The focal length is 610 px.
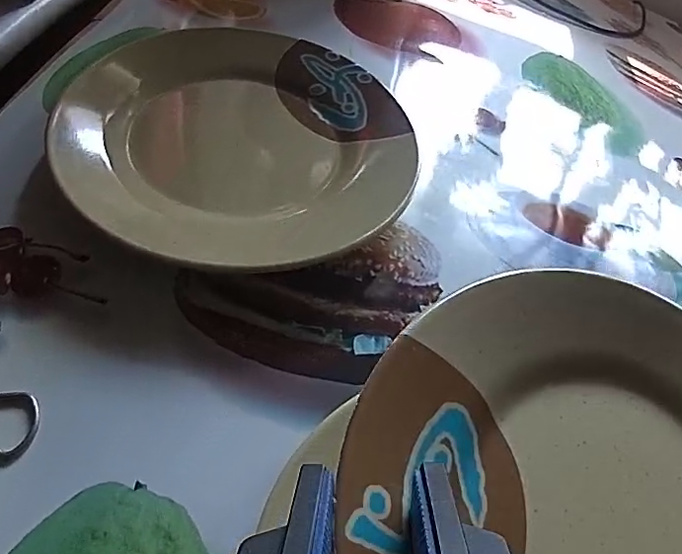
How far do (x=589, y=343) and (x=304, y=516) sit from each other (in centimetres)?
9.9

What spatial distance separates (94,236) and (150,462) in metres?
0.088

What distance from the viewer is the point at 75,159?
0.671 ft

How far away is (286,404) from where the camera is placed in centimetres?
18.1

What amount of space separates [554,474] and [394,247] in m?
0.116

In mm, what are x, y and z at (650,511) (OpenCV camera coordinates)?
(82, 61, 137)

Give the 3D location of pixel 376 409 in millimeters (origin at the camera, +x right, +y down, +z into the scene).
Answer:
(7, 28, 126)

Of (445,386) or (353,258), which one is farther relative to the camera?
(353,258)

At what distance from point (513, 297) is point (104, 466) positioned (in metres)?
0.121

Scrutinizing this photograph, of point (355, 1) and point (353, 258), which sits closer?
point (353, 258)

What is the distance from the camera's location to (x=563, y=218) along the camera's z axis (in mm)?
270

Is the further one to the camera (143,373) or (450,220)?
(450,220)

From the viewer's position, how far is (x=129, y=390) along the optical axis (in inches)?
6.77

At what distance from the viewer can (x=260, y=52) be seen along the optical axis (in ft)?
0.891

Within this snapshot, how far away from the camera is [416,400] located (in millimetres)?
133

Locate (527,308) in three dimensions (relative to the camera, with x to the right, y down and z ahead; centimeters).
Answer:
(4.9, 0.8, 15.4)

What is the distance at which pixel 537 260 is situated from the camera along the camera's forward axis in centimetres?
24.7

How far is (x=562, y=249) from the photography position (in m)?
0.257

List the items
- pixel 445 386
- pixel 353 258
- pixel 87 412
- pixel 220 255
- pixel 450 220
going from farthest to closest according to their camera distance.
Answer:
1. pixel 450 220
2. pixel 353 258
3. pixel 220 255
4. pixel 87 412
5. pixel 445 386

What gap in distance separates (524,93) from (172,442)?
0.283 metres

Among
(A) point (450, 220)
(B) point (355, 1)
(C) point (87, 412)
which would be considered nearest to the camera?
(C) point (87, 412)

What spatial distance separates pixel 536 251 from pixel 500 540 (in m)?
0.181

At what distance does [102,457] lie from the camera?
0.157 metres
